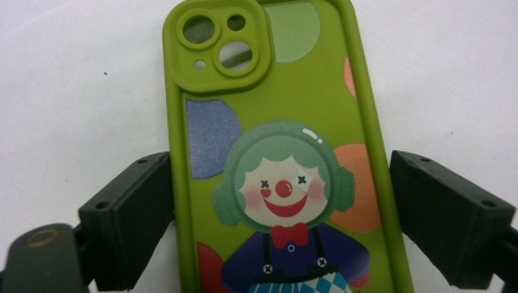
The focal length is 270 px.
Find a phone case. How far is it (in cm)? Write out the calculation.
Pixel: (288, 224)
Endpoints: (171, 155), (381, 139)
Apparent size = √((381 − 171)² + (155 − 139)²) = 211 px
Physical size ≈ 7.0 cm
Distance = focal length × physical size / apparent size = 270 × 7.0 / 211 = 9.0 cm
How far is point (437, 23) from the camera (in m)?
0.117
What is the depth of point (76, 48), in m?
0.115
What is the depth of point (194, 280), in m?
0.082
